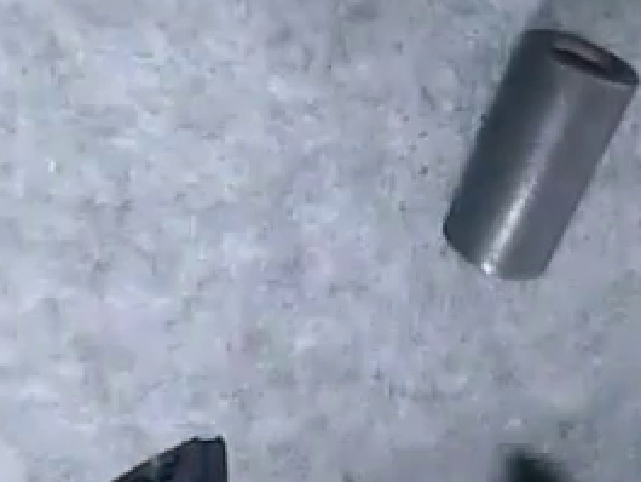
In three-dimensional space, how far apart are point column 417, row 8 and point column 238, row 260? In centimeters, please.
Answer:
About 5.1 centimeters, straight-line.
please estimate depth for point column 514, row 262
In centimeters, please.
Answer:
16.8 centimeters, roughly.
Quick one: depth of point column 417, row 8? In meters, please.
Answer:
The depth is 0.166 meters.
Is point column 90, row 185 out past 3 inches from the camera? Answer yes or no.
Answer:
yes
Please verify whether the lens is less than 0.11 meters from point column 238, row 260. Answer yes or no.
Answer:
no
